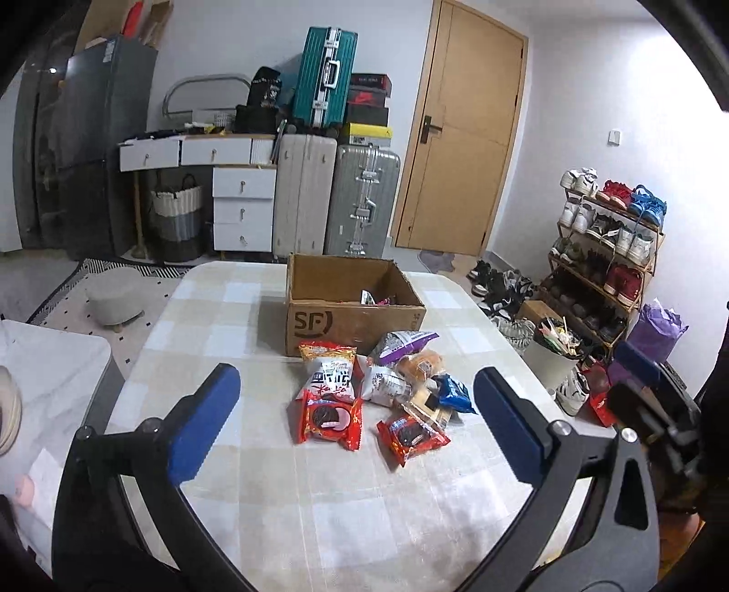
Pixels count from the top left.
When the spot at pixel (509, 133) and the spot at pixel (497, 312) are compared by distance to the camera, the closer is the spot at pixel (497, 312).
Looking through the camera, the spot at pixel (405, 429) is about 0.3 m away.
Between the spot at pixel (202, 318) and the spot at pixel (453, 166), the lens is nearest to the spot at pixel (202, 318).
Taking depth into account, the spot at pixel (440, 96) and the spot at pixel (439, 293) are 1.8 m apart.
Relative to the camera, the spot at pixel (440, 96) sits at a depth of 1.7 m.
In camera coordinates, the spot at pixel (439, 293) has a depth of 0.7 m.
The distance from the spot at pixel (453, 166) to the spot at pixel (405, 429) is 2.1 m.
